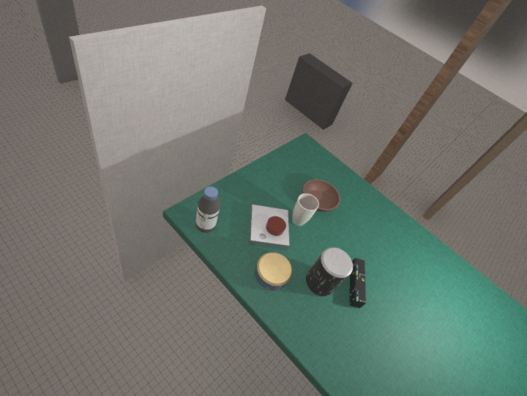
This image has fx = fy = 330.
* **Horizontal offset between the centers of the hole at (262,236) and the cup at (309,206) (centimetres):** 13
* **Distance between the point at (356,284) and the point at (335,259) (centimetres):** 12
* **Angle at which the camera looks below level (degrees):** 49
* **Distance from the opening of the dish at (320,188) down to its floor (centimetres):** 3
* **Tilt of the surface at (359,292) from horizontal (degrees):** 1
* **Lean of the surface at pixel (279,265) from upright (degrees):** 90
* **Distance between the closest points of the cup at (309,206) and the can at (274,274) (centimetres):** 12
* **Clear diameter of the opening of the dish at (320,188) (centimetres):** 11
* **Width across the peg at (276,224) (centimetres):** 5
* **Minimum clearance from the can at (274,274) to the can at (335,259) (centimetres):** 4
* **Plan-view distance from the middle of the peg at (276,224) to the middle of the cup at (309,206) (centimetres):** 9
